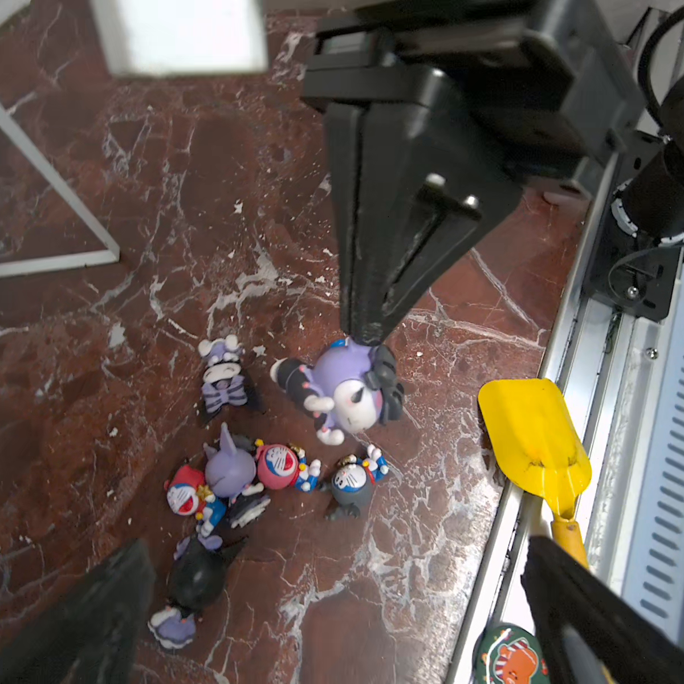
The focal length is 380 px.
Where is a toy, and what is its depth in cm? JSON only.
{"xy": [349, 390], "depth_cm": 15.1}
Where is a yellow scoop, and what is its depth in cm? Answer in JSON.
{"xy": [543, 461], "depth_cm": 26.9}
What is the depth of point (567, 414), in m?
0.302
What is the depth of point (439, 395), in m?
0.316
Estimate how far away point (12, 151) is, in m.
0.401
